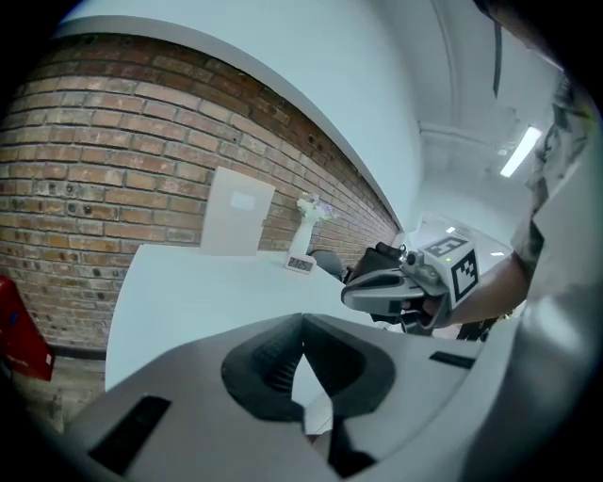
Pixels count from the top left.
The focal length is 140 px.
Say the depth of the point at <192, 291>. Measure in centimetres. 30.9 cm.
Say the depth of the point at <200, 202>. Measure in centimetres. 46.2 cm.
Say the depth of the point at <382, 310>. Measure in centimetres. 15.7 cm.
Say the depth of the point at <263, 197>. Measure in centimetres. 55.6 cm.
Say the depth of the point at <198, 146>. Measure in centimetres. 37.8 cm.
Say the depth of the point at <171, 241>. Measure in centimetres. 43.5 cm.
